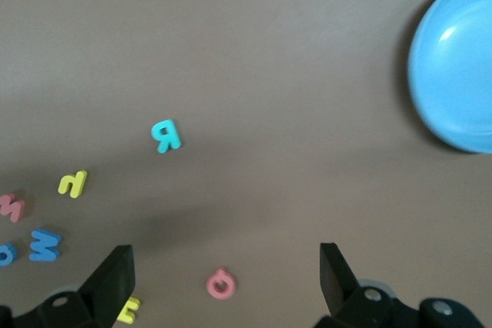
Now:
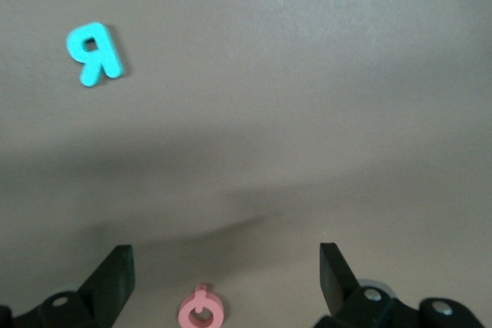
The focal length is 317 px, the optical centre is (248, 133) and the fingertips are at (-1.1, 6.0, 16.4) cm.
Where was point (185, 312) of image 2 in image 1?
[210, 283]
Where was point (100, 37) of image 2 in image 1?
[170, 127]
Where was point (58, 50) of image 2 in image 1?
[145, 133]
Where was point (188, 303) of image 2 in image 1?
[211, 277]
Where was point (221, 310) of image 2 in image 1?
[234, 283]
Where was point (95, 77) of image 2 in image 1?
[165, 149]
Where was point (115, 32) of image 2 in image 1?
[177, 123]
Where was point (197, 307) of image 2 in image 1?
[217, 280]
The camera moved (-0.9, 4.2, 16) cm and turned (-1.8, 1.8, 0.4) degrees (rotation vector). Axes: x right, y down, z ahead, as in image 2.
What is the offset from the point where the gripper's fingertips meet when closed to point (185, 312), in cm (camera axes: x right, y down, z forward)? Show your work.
In image 1: (210, 283)
Lens distortion: small
Without the rotation = (210, 283) rotated by (1.8, -1.8, -0.4) degrees = (201, 272)
Parallax in y = 272 − 312 = -40 px
Pixels from centre = 272 − 133 = 139 px
Depth = (focal length × move down − pixels from centre × move ahead) / parallax = (317 × 4.2 − 139 × 16) / (-40) = (1331.4 − 2224) / (-40) = -892.6 / (-40) = 22.3 cm
Right of the camera ≈ -4.4 cm
Down from the camera ≈ 12.8 cm
Offset = (right, down, depth) − fingertips = (-4.4, 12.8, 22.3) − (-1.1, 6.0, 16.4) = (-3.3, 6.8, 5.9) cm
Is that point where the fingertips would close? no
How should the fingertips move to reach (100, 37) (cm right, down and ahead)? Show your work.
In image 1: (170, 127)
Lens distortion: small
Without the rotation = (170, 127) rotated by (1.8, -1.8, -0.4) degrees = (159, 118)
Parallax in y = 118 − 37 = 81 px
Pixels from centre = 118 − 133 = -15 px
Depth = (focal length × move down − pixels from centre × move ahead) / parallax = (317 × 4.2 − (-15) × 16) / 81 = (1331.4 − (-240)) / 81 = 1571.4 / 81 = 19.4 cm
Right of the camera = (x − centre x) × depth / focal length = (100 − 248) × 19.4 / 317 = -9.1 cm
Down from the camera = (y − centre y) × depth / focal length = (37 − 133) × 19.4 / 317 = -5.9 cm
Offset = (right, down, depth) − fingertips = (-9.1, -5.9, 19.4) − (-1.1, 6.0, 16.4) = (-8.0, -11.9, 3.0) cm
Is that point where the fingertips would close? no
